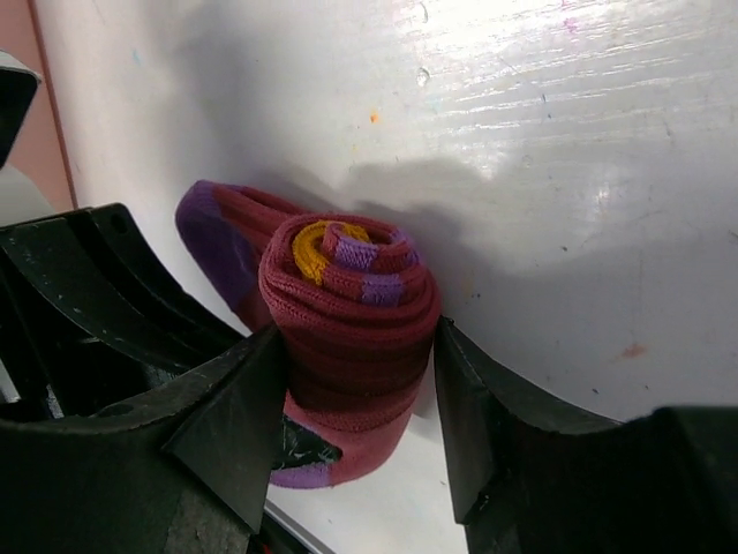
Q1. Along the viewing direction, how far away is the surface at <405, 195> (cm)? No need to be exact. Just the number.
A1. 14

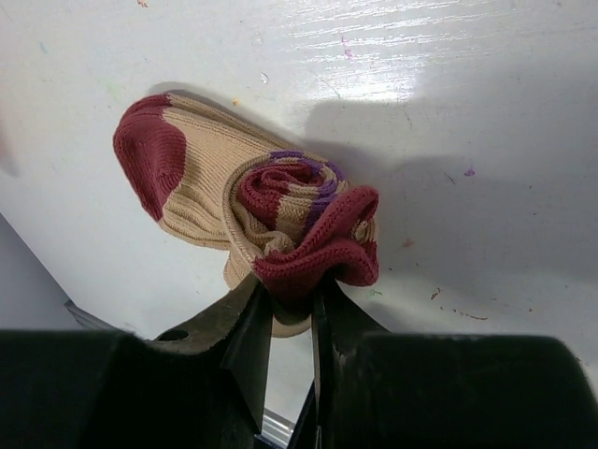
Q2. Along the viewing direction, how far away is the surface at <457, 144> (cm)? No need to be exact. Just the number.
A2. 12

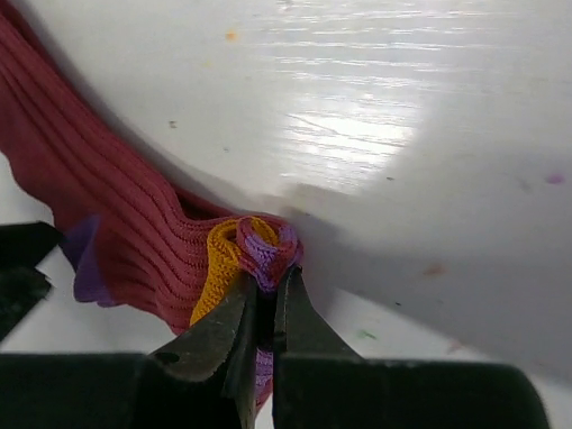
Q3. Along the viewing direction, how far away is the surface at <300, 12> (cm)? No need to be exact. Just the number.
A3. 12

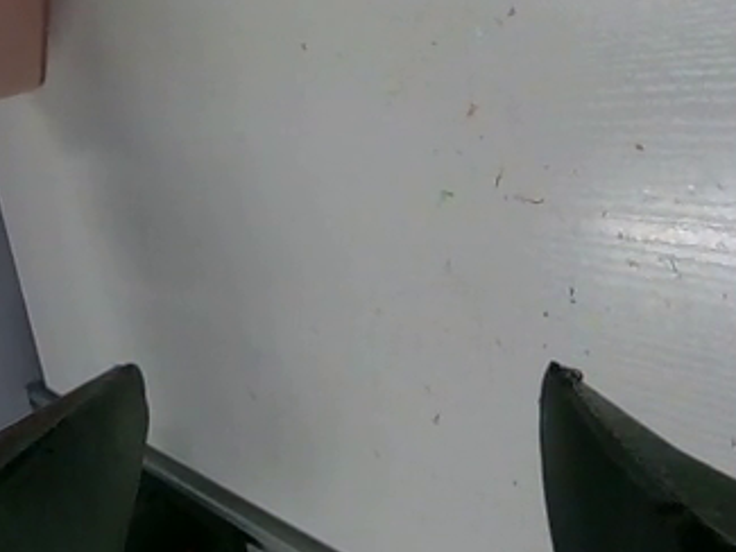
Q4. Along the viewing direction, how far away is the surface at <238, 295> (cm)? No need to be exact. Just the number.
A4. 52

